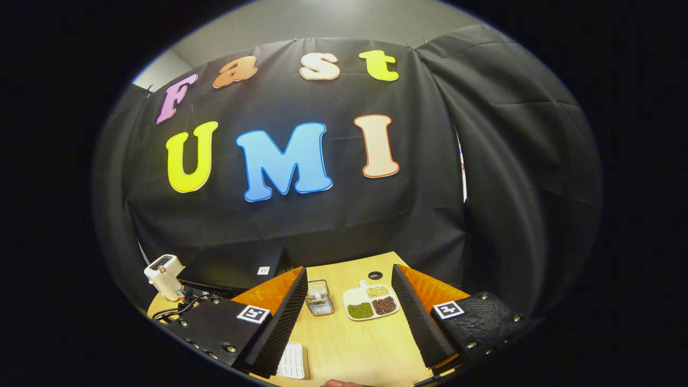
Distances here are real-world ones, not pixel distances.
* **measured distance point column 268, row 144 to point column 210, row 205:** 35 cm
* **point column 305, row 221 distance to camera:** 62 cm
* **point column 362, row 177 observed depth:** 64 cm
* **point column 210, row 205 depth (from camera):** 52 cm
* **point column 347, row 84 distance from viewpoint:** 59 cm
